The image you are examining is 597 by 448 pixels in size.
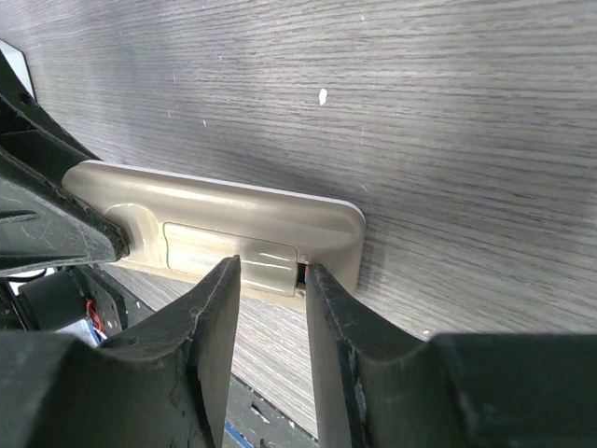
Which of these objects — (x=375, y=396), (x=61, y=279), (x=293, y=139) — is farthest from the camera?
(x=61, y=279)

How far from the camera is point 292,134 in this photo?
168mm

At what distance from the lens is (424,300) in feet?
0.492

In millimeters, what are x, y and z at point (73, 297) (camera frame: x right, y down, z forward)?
(-247, 80, 428)

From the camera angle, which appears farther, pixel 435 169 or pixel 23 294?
pixel 23 294

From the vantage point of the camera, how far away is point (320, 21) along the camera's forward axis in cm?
14.2

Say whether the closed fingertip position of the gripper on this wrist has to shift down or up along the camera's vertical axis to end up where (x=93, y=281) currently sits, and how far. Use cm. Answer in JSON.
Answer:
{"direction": "down", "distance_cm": 4.4}

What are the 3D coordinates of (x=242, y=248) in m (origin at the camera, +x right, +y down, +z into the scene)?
(-0.022, 0.009, 0.155)

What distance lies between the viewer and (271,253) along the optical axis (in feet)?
0.500

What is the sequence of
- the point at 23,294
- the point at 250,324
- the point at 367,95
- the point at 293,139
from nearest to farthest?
the point at 367,95, the point at 293,139, the point at 250,324, the point at 23,294

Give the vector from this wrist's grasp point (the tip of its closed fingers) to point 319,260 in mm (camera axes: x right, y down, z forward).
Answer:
(18, -4, 1)

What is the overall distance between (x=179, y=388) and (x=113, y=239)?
11.8cm

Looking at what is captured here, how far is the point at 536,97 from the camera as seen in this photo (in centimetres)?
10.6

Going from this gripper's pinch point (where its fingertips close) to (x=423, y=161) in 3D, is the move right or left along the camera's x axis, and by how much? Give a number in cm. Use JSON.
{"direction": "right", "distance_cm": 5.1}

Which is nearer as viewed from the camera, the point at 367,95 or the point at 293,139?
the point at 367,95

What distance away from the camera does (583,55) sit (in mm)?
97

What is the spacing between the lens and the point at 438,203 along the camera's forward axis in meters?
0.134

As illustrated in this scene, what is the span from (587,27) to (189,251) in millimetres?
140

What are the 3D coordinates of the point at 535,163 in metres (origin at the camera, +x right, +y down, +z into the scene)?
(0.064, -0.016, 0.111)

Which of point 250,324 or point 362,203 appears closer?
point 362,203

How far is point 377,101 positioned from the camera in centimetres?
13.7

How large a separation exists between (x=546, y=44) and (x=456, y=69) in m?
0.022

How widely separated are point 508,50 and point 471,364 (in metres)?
0.100

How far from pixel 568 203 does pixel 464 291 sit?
43 millimetres

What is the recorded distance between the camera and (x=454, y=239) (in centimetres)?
13.4

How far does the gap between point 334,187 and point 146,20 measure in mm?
145

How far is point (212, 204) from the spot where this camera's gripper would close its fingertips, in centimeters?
3.4
